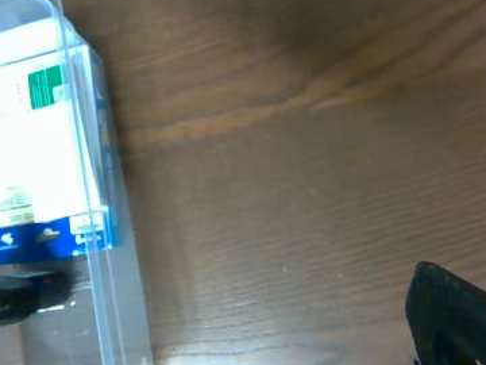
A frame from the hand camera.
Along the direction of approach, how far does the container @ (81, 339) lie ahead of the tips?
18.2 centimetres.
In the wrist camera image, what side-to-side and up-down translation aligns the tool tip with the container?
9.0 centimetres left; 22.9 centimetres down.
